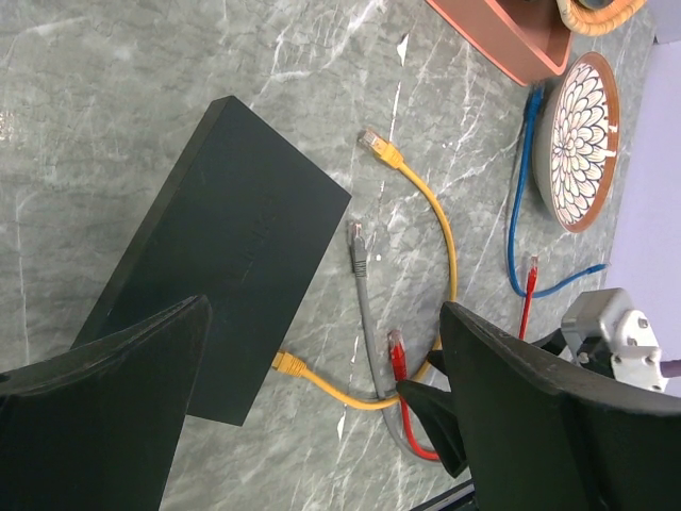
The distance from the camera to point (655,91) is 72.6 centimeters.
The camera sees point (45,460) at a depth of 6.8 centimeters.
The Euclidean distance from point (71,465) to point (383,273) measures 28.2 centimeters.
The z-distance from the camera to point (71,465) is 7.5 centimeters.
